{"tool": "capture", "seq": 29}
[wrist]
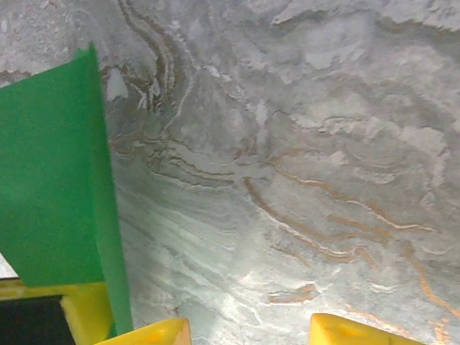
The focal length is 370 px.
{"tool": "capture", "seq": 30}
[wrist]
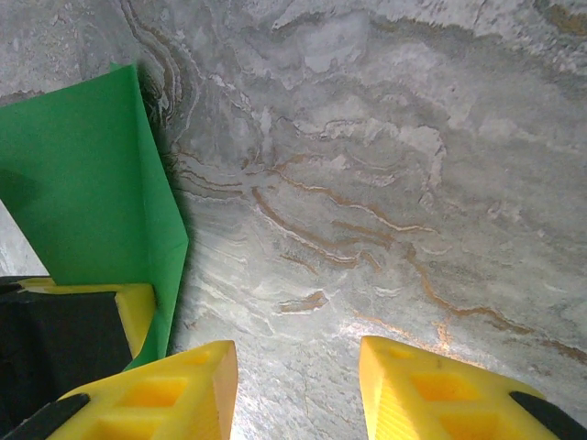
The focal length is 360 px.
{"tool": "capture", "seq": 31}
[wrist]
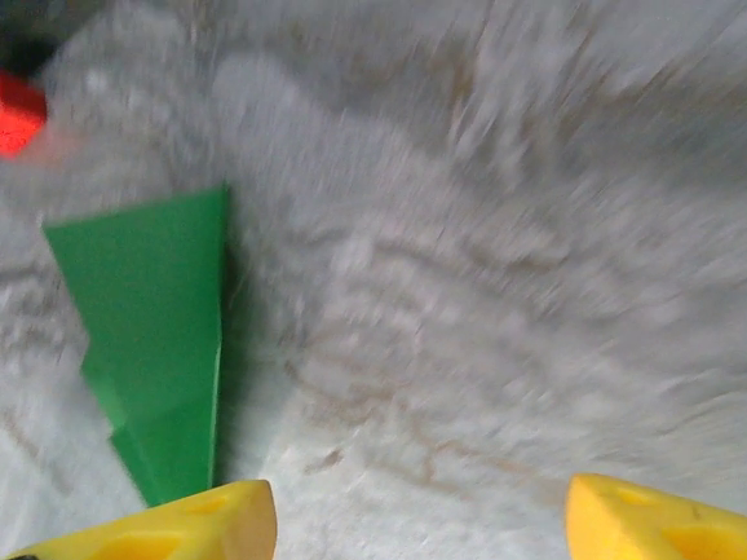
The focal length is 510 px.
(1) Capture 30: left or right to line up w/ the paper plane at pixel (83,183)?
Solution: Left
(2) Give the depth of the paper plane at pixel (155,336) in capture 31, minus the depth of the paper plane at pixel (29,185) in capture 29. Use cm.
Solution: 8 centimeters
